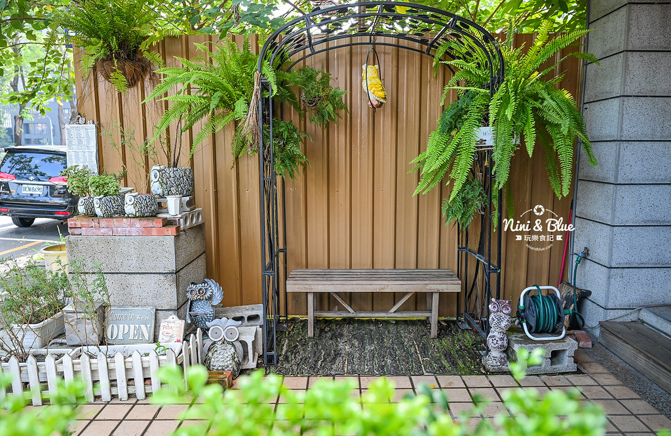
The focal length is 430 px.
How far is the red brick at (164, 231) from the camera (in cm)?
343.6
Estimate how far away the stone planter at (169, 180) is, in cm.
360.9
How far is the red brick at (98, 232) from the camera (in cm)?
344.5
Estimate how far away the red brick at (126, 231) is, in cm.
343.9
